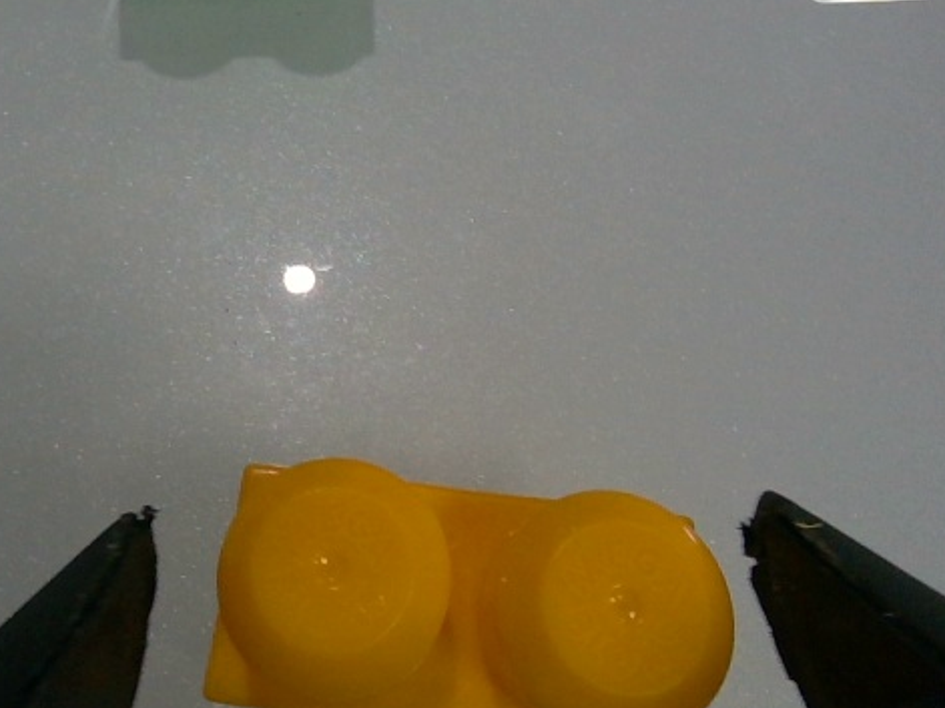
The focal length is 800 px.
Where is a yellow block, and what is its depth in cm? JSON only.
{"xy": [468, 612], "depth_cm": 9.7}
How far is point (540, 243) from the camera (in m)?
0.18
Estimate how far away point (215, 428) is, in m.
0.16
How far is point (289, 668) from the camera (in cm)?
8.8
